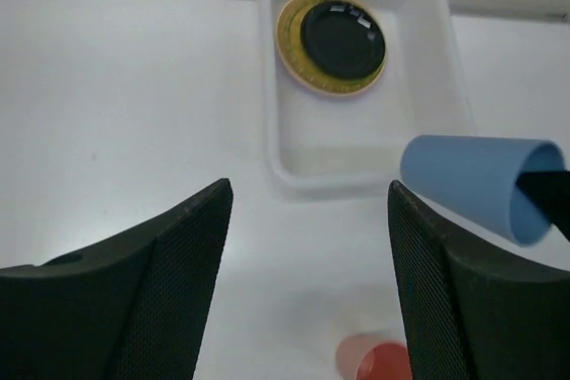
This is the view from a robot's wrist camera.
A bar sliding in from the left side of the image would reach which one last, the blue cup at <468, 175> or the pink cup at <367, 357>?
the blue cup
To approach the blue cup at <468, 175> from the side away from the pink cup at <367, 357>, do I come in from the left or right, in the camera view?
right
